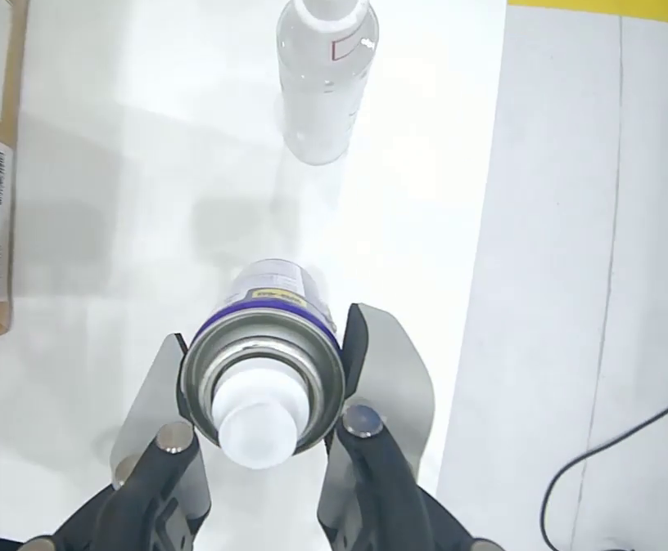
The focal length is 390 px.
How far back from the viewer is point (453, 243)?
26.1cm

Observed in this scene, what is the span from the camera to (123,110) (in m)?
0.248

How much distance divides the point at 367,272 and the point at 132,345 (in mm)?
161

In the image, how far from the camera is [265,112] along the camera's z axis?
0.835 feet

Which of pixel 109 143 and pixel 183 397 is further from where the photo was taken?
pixel 109 143

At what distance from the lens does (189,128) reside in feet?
0.823

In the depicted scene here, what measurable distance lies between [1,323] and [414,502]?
28.3 centimetres

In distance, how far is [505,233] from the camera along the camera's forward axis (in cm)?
84.6

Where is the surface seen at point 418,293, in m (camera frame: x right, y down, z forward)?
(0.052, 0.015, 0.258)

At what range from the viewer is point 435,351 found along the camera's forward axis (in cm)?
25.8

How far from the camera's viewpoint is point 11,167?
239 mm

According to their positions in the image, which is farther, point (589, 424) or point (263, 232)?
point (589, 424)

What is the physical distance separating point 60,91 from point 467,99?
0.854 feet

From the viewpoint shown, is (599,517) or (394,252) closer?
(394,252)

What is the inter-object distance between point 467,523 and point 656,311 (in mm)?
586

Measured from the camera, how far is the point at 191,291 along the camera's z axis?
0.816ft

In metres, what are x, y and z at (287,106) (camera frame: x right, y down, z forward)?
(-0.023, -0.081, 0.199)

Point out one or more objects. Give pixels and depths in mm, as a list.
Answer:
- tabletop (159, 135): 249 mm
- spray can (260, 344): 97 mm
